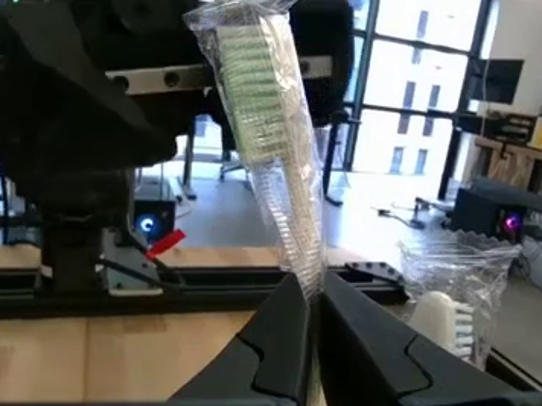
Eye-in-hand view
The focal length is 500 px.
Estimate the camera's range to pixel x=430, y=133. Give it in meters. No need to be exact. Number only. 5.05
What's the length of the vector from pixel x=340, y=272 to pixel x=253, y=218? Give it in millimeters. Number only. 2802
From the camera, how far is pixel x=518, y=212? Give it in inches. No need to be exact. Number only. 118
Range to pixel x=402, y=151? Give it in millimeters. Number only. 5087
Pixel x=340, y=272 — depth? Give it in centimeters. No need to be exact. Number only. 59
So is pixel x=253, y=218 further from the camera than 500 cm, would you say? nope
